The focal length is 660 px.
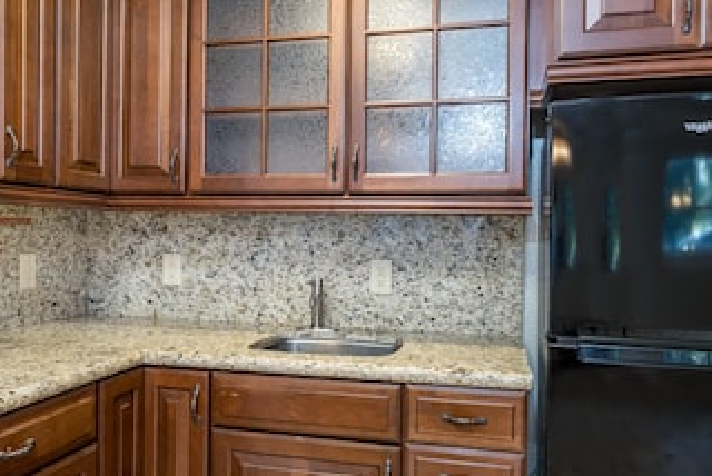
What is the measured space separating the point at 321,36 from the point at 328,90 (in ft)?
0.61

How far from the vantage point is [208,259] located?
2689 millimetres

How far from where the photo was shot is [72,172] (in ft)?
7.19

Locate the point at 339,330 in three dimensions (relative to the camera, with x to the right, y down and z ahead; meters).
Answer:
(-0.07, 0.35, 2.52)

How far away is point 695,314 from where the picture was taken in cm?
162

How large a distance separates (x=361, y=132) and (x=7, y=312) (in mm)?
1425

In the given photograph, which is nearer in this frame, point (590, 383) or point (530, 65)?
point (590, 383)

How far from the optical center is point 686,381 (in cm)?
162

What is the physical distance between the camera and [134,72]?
238 centimetres

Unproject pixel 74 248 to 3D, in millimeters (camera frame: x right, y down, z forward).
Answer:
(-1177, 42, 2708)

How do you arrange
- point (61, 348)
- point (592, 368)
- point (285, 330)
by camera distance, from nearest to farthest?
point (592, 368) < point (61, 348) < point (285, 330)

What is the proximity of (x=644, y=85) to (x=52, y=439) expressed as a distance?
1755mm

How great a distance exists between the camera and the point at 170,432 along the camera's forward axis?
2.00m

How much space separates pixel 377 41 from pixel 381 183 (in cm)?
47

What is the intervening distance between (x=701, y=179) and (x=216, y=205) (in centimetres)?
149

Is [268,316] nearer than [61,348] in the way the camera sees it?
No

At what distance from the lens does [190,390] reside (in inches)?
77.9

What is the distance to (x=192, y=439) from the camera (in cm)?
198

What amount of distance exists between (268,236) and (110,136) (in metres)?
0.70

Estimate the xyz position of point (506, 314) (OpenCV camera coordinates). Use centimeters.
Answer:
(54, 28, 243)

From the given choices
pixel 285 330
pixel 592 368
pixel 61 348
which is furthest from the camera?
pixel 285 330

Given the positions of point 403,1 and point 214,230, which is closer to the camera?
point 403,1

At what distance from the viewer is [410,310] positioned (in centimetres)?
250
